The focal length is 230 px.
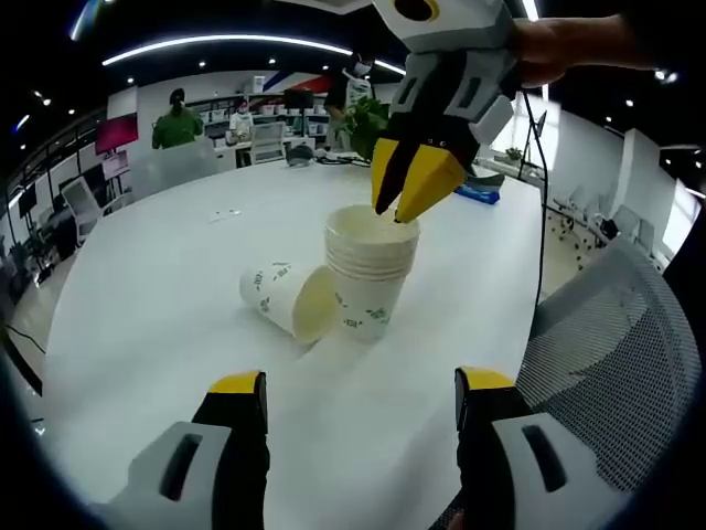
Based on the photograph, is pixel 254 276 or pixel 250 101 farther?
pixel 250 101

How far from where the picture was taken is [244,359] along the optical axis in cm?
18.9

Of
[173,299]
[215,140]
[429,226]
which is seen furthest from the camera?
[215,140]

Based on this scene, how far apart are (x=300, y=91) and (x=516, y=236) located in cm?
435.8

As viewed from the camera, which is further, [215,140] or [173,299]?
[215,140]

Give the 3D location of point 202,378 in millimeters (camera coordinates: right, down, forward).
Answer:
(-145, 105, 162)

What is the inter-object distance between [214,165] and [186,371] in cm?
105.2

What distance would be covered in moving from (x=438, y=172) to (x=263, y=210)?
1.528ft

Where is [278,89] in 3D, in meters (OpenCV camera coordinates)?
(-1.896, -4.140, 4.157)

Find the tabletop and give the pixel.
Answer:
[143,287]

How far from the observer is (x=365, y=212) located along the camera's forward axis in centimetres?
20.6

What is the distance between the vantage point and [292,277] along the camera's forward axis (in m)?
0.20

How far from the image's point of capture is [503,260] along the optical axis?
37.3 centimetres

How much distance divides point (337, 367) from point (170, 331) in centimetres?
19.7

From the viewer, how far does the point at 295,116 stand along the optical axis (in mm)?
4122

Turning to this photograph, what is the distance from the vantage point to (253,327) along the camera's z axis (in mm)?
223

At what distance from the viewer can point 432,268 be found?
33.4 cm

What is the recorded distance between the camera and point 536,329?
0.25m
